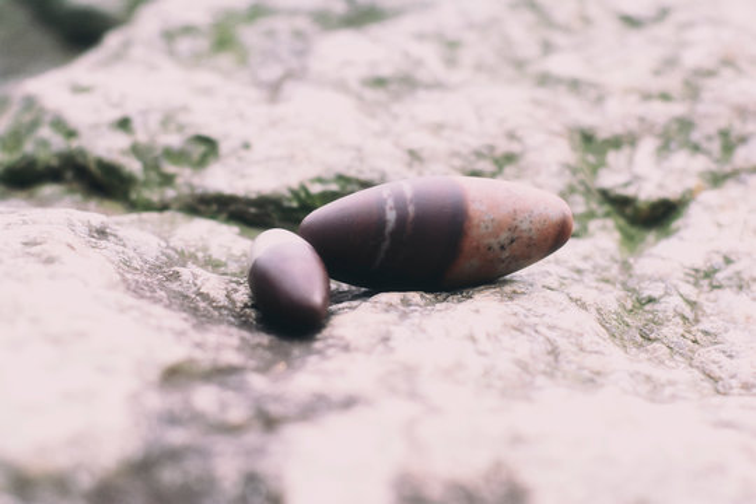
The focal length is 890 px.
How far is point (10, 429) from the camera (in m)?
0.165
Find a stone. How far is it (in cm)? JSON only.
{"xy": [437, 233], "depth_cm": 23.6}
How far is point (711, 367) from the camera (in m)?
0.231
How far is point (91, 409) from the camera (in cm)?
17.1
